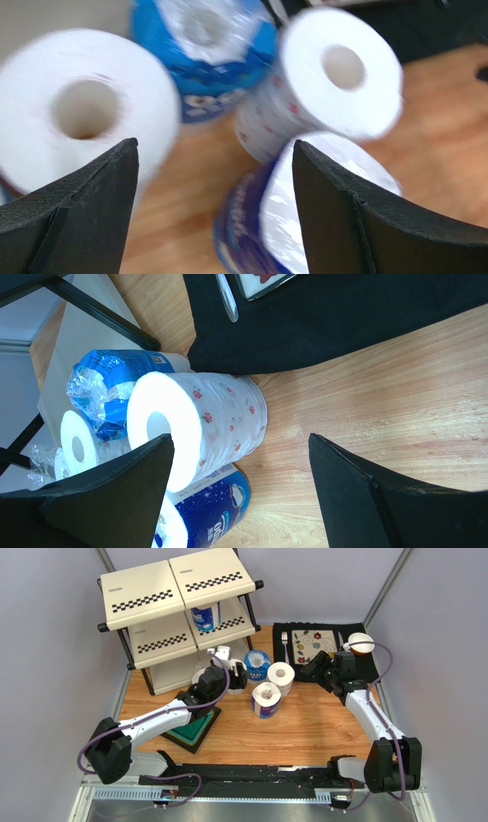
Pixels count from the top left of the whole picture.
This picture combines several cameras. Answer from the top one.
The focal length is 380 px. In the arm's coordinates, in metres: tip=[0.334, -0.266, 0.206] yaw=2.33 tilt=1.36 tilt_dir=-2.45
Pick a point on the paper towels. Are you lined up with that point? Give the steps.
Paper towels: at (81, 109)
Going straight down, the gripper lands at: (152, 227)
Offset right in the image ≈ -0.061 m
Offset up in the image ≈ 0.047 m
Image right, in the arm's axes = (cos(yaw), sin(yaw)) = (cos(2.33), sin(2.33)) = (-0.688, 0.725)
Image up, in the arm's axes = (-sin(yaw), cos(yaw)) = (-0.725, -0.688)
Move = offset right * image right + offset up * image up = -0.061 * (-0.688, 0.725) + 0.047 * (-0.725, -0.688) = (0.008, -0.077) m
New position = tip + move = (0.334, -0.266) + (0.008, -0.077) = (0.342, -0.343) m
Distance to move = sqrt(0.008^2 + (-0.077)^2) = 0.077 m
Lined up (within 0.02 m)? 0.077 >= 0.02, so no
